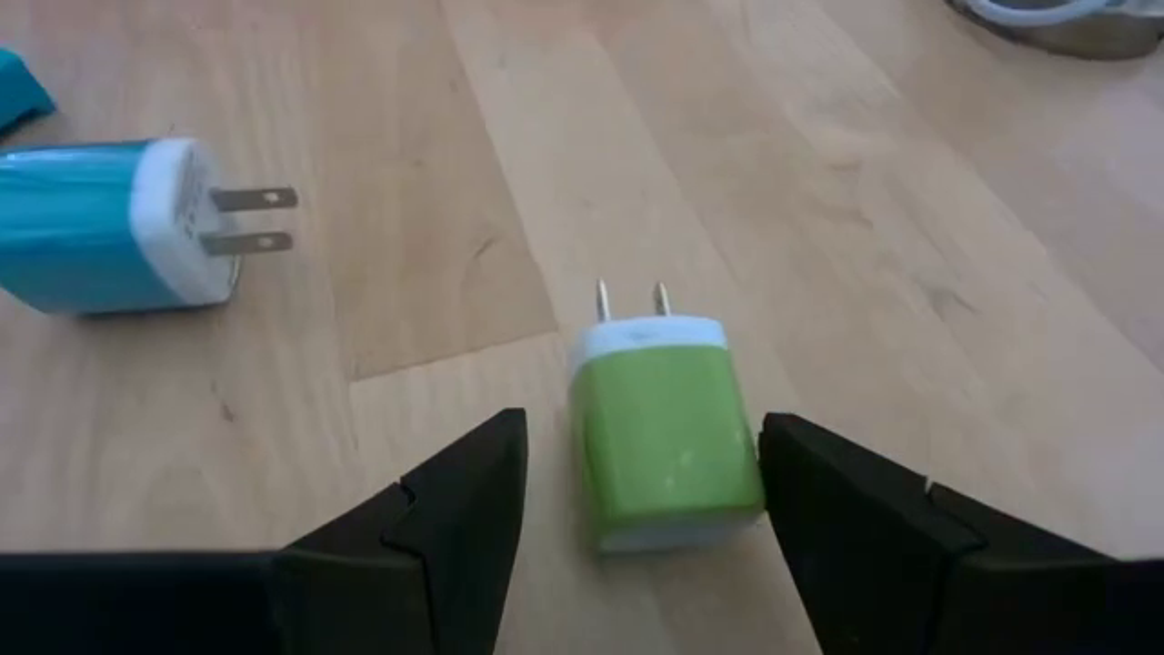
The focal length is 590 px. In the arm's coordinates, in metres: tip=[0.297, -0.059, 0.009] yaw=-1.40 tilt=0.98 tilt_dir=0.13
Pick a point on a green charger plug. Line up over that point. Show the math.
Green charger plug: at (661, 428)
Going straight down, the gripper lands at: (641, 431)
Error right in the picture ~ 0.002 m
Error up in the picture ~ -0.004 m
Picture right, in the arm's axes = (cos(yaw), sin(yaw)) = (cos(-1.40), sin(-1.40)) = (0.170, -0.985)
Picture up, in the arm's axes = (-sin(yaw), cos(yaw)) = (0.985, 0.170)
Move = error right * picture right + error up * picture up = 0.002 * (0.170, -0.985) + (-0.004) * (0.985, 0.170) = (-0.004, -0.003) m
Goal = tip + move = (0.297, -0.059) + (-0.004, -0.003) = (0.293, -0.062) m
Distance to move = sqrt((-0.004)**2 + (-0.003)**2) = 0.005 m
Lined up already (within 0.02 m)? 0.005 < 0.02, so yes
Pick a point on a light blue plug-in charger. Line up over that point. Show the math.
Light blue plug-in charger: at (122, 242)
Going straight down, the gripper lands at: (641, 431)
Error right in the picture ~ -0.098 m
Error up in the picture ~ 0.029 m
Picture right, in the arm's axes = (cos(yaw), sin(yaw)) = (cos(-1.40), sin(-1.40)) = (0.170, -0.985)
Picture up, in the arm's axes = (-sin(yaw), cos(yaw)) = (0.985, 0.170)
Move = error right * picture right + error up * picture up = -0.098 * (0.170, -0.985) + 0.029 * (0.985, 0.170) = (0.012, 0.101) m
Goal = tip + move = (0.297, -0.059) + (0.012, 0.101) = (0.309, 0.042) m
Distance to move = sqrt(0.012**2 + 0.101**2) = 0.102 m
Lined up already (within 0.02 m)? 0.102 >= 0.02, so no
